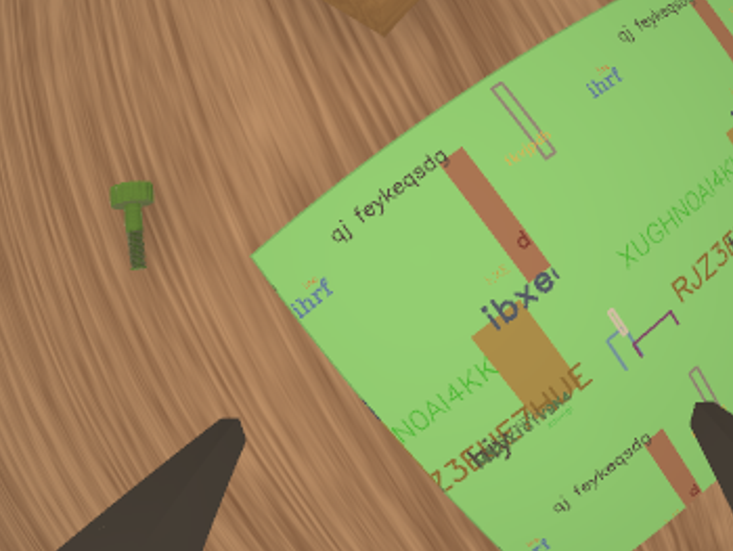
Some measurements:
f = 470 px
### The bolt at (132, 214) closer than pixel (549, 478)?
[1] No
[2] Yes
1

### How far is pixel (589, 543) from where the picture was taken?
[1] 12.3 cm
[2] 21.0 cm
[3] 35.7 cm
1

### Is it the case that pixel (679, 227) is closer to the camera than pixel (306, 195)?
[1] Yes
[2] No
1

